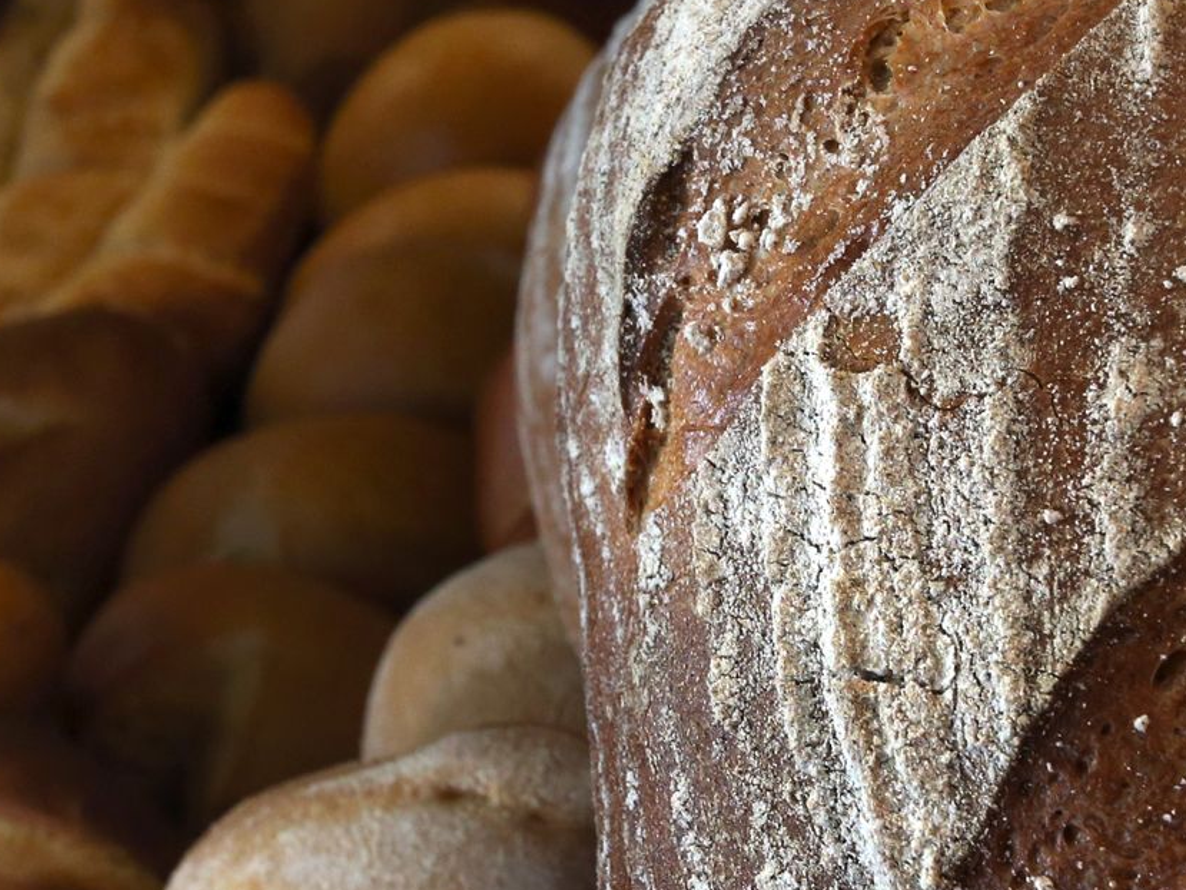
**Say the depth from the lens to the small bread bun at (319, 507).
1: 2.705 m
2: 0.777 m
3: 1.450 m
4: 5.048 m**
2

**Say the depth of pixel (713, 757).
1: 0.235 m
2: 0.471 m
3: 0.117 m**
2

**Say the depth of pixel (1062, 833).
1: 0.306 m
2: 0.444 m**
2

